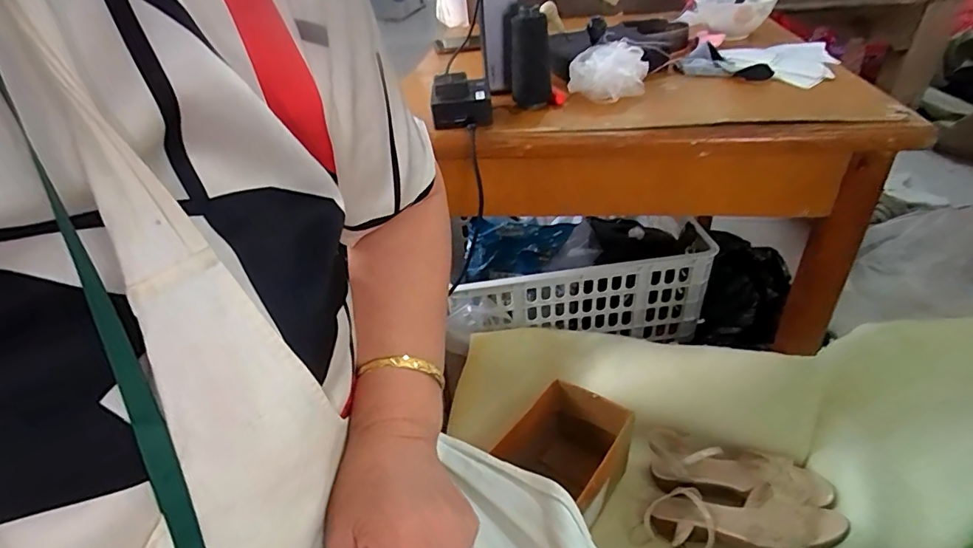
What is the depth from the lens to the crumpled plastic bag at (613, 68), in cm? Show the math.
Edge pixels: (568, 69), (648, 69)
Actual span parallel to the image plane ~ 10.0 cm
Span in the image = 648 - 568 = 80 px
Focal length ~ 510 px
Depth = focal length * actual span / span in the image = 510 * 10.0 / 80 = 63.8 cm
